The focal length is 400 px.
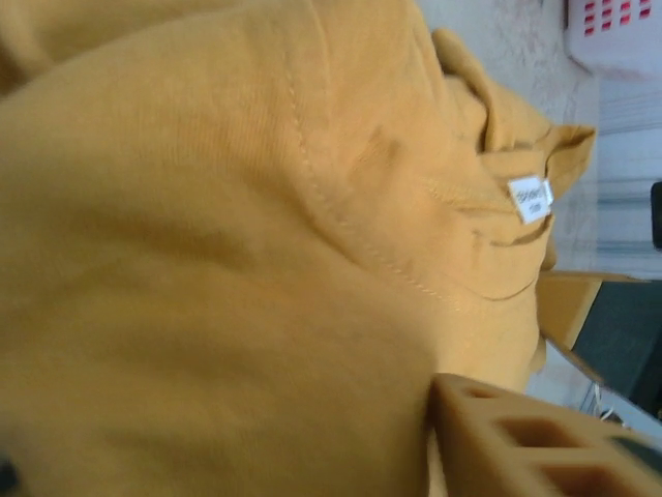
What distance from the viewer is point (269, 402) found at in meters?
0.067

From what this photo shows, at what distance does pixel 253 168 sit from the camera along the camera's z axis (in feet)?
0.237

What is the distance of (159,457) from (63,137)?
0.050 m

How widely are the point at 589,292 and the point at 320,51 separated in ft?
0.590

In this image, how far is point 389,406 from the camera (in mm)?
76

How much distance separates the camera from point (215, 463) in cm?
6.3

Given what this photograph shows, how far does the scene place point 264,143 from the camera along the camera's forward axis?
72mm

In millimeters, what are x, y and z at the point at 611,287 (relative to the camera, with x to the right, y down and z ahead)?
(135, 20, 189)

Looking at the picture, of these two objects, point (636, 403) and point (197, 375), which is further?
point (636, 403)

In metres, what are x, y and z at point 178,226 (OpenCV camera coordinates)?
(-0.025, -0.003, 0.067)

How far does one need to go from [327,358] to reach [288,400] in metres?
0.010

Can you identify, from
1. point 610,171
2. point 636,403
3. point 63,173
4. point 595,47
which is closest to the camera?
point 63,173

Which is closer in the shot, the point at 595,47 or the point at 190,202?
the point at 190,202

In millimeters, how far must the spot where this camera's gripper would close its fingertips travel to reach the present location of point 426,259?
40

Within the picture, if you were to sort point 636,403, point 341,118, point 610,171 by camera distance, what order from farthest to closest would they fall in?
point 610,171, point 636,403, point 341,118

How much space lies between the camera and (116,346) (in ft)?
0.202

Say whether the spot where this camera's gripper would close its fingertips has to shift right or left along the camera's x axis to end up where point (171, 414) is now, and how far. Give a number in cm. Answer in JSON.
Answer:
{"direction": "left", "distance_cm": 2.4}

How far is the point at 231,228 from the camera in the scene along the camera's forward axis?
0.231 ft

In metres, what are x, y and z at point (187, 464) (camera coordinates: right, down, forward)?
(-0.021, 0.033, 0.060)

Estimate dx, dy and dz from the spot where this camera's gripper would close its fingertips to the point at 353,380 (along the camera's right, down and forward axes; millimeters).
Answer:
(4, -9, -19)

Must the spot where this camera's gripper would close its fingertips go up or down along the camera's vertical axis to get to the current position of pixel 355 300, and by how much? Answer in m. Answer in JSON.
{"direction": "up", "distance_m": 0.023}

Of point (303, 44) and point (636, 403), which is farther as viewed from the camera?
point (636, 403)

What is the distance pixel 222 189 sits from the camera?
70mm

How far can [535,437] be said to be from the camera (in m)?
0.068

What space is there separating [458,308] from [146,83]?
8.9 centimetres

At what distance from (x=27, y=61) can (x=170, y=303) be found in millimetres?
49

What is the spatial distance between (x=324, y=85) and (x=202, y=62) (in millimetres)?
24
